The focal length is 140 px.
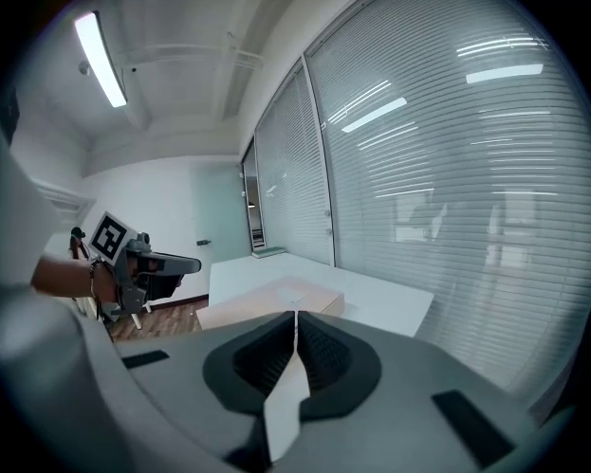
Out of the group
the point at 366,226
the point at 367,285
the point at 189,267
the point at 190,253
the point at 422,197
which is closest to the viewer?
the point at 189,267

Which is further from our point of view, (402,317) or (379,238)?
(379,238)

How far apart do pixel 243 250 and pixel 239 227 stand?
408 mm

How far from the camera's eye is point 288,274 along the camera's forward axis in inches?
28.37

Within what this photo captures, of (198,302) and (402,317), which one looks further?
(198,302)

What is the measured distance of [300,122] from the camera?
0.827 meters

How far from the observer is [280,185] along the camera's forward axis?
1.177 m

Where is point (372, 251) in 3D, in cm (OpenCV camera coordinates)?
(32.3, 6.3, 56.0)

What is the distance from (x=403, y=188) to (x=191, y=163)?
2.847 m

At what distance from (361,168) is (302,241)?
24.03 inches

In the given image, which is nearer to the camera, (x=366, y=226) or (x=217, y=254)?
(x=366, y=226)

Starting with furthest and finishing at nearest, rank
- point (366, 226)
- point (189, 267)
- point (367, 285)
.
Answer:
point (366, 226), point (367, 285), point (189, 267)

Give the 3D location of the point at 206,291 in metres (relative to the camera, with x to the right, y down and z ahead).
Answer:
(-1.515, 0.934, 2.116)

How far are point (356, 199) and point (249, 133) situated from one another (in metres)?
1.970

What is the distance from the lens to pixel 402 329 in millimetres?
256

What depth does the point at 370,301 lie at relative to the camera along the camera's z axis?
0.397m

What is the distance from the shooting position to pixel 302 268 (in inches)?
30.79

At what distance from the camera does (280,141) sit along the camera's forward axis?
108.2 cm

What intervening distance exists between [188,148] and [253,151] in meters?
1.330

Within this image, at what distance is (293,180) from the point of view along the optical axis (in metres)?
0.994

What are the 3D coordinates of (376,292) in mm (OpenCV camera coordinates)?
(282, 195, 444)

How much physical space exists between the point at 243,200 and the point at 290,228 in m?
1.693

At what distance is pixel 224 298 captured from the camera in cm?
50.6
